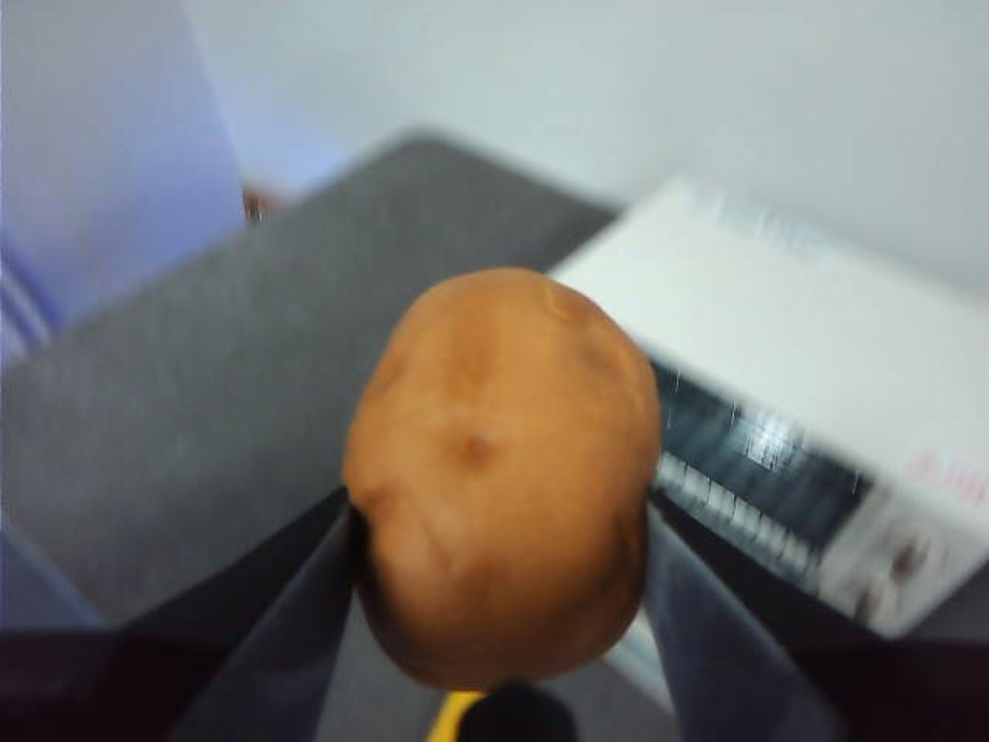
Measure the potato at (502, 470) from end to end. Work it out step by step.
Actual span ≈ 7.4 cm
Edge pixels: (502, 269), (502, 680)
Span in pixels = 680 − 269 = 411 px
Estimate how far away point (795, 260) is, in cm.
58.2
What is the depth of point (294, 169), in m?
1.460
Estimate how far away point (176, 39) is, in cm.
134.1
